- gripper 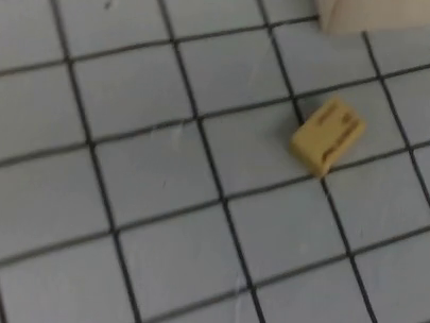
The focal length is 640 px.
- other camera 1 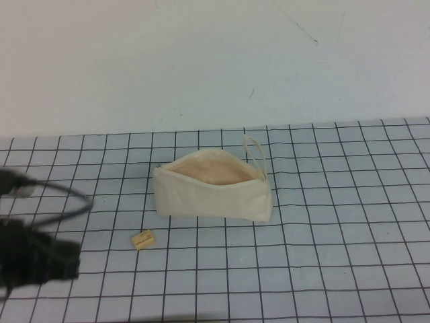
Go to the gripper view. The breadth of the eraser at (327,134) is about 25 millimetres.
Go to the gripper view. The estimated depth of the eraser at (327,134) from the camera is 316 millimetres.
